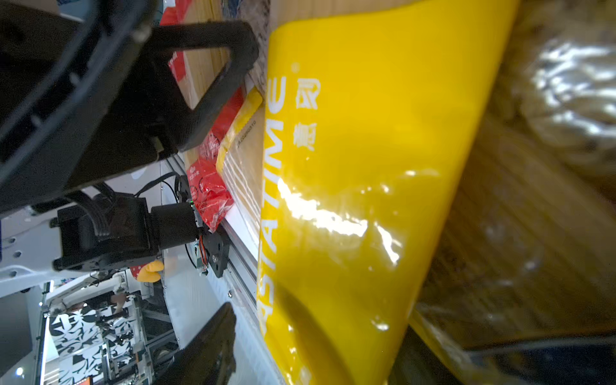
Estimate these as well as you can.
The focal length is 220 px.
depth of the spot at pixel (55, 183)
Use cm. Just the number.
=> 7.6
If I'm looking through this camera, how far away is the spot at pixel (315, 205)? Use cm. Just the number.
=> 7.0
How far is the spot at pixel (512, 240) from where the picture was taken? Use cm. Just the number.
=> 6.1
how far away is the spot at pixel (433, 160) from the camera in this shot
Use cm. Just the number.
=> 5.2
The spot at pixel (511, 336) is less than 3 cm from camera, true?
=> no
